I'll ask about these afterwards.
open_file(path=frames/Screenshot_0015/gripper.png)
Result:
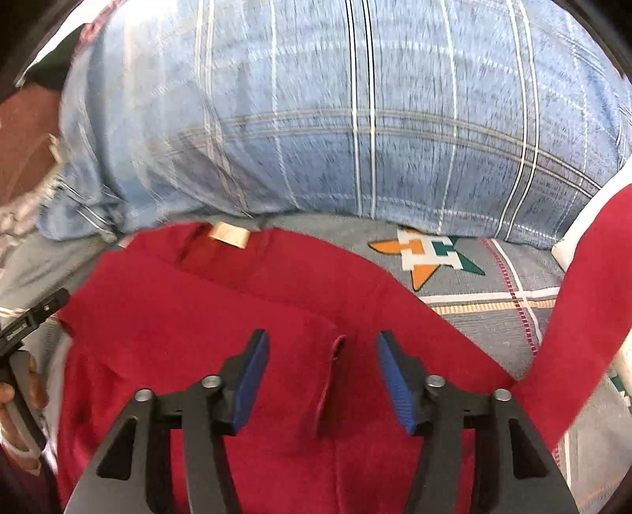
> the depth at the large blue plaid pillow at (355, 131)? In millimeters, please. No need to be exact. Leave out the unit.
176
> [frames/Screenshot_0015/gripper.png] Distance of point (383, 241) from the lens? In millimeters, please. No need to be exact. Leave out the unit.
211
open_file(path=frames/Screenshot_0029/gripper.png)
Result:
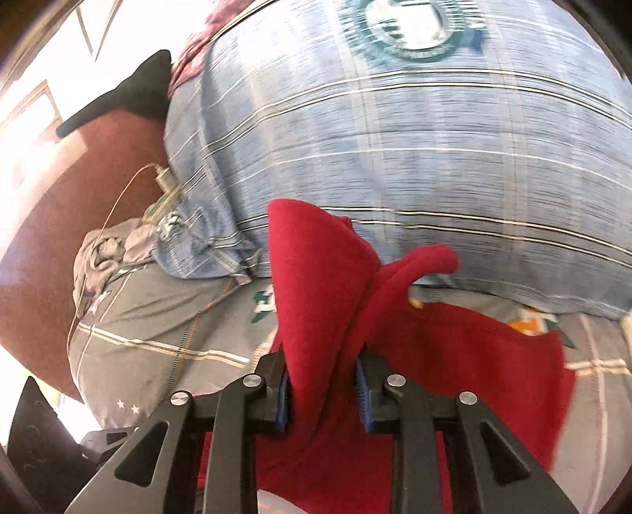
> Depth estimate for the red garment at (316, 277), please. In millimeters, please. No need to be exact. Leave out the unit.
88
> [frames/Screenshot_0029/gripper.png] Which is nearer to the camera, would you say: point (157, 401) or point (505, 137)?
point (505, 137)
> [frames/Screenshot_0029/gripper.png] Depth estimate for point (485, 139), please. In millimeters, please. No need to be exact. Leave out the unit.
170
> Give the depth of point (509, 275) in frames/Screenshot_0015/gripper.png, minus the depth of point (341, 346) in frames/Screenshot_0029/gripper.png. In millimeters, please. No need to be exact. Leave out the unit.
72
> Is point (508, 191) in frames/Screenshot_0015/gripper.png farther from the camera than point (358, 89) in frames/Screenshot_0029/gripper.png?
no
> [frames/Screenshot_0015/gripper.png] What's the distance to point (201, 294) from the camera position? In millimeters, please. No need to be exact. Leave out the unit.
161
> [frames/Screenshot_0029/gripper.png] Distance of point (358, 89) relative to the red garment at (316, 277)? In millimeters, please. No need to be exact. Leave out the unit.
233
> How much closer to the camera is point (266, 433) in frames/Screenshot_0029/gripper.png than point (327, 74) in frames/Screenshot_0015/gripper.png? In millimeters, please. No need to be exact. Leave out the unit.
84
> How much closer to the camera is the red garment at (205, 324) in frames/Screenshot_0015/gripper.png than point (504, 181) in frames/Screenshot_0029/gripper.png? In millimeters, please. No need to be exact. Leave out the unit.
34
